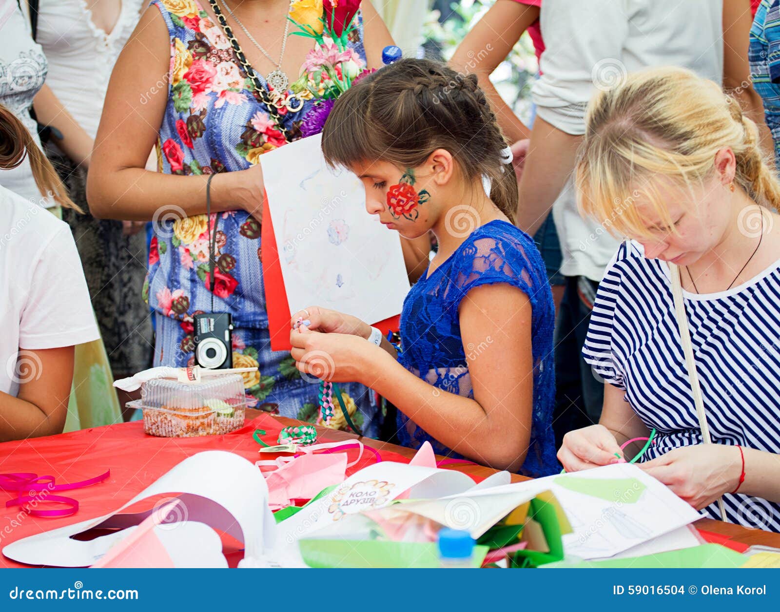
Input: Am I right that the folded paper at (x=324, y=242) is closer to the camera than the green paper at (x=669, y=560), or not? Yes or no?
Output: No.
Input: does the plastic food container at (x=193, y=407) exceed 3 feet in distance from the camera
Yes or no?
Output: Yes.
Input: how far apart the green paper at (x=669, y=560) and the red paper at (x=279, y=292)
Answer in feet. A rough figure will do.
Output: Roughly 3 feet.
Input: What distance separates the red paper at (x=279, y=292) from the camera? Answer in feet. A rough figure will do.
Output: Roughly 6 feet.
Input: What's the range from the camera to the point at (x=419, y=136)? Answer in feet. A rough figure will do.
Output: Roughly 6 feet.
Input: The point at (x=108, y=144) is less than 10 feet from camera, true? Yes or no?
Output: Yes.
